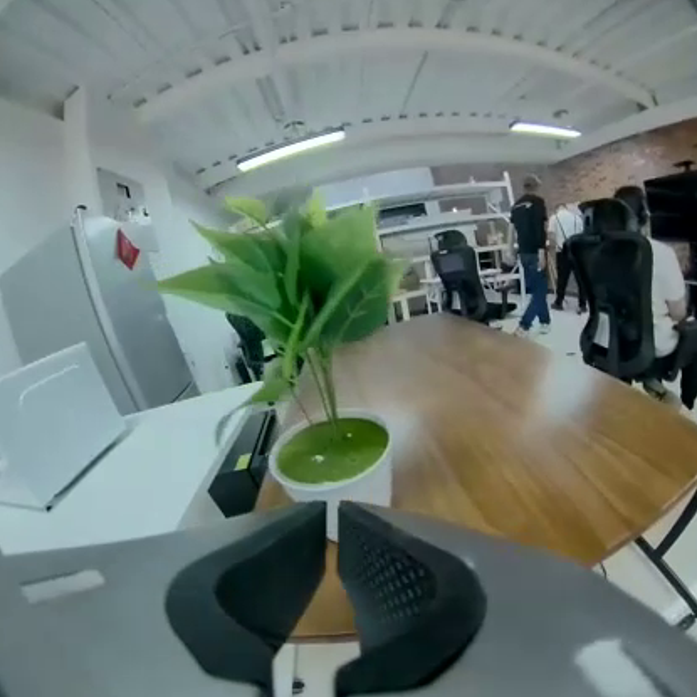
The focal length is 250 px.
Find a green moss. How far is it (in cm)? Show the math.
Pixel: (316, 455)
Endpoints: (278, 458), (386, 444)
Apparent span = √((386 − 278)² + (458 − 444)²) = 109 px
Real span ≈ 9.4 cm
Depth = focal length × real span ÷ apparent span = 250 × 9.4 ÷ 109 = 21.6 cm
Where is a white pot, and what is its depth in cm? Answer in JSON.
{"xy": [372, 486], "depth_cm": 18.2}
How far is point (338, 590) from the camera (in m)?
0.169
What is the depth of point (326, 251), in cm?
15.3
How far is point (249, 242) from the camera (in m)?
0.160
